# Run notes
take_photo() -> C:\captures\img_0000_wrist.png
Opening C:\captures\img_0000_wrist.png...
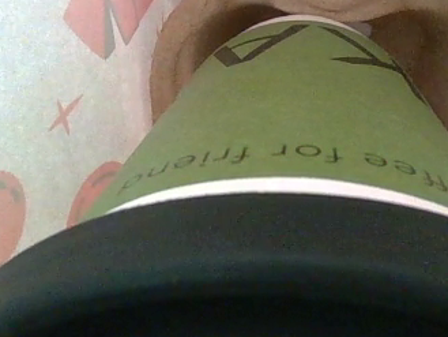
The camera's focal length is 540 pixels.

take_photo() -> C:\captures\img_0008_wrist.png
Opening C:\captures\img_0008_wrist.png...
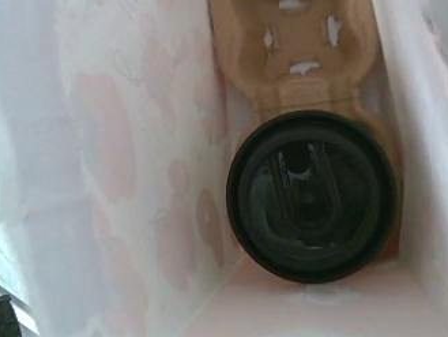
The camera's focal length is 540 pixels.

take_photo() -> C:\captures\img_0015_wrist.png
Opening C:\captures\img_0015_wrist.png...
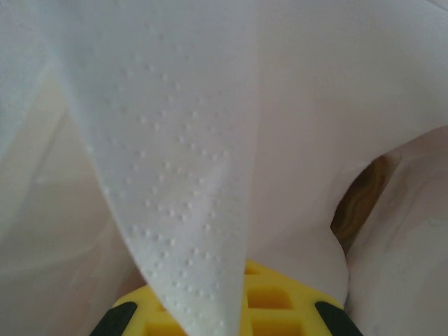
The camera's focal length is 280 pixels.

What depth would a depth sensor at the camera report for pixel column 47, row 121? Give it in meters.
Roughly 0.353 meters
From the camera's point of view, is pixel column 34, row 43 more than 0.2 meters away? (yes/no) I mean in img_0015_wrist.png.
Yes
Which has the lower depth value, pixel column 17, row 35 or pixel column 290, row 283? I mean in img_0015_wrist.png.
Pixel column 290, row 283
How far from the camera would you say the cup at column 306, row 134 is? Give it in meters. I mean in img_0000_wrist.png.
Roughly 0.071 meters
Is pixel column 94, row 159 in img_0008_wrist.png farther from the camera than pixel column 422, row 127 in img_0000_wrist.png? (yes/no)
Yes
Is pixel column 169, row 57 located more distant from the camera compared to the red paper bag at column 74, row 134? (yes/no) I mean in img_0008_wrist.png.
Yes
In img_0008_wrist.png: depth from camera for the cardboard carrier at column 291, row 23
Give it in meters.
Roughly 0.380 meters
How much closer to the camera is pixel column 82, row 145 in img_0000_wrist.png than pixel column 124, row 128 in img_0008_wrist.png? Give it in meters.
0.097 meters
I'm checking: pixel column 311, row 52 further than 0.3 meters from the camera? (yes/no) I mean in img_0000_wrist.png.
No
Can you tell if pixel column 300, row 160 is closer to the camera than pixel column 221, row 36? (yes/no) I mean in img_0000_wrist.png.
Yes
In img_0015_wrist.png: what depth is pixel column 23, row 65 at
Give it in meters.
Roughly 0.371 meters
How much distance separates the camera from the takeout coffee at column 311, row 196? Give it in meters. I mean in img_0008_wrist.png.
Roughly 0.269 meters
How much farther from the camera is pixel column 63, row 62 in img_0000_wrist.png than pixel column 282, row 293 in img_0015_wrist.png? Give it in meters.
0.060 meters
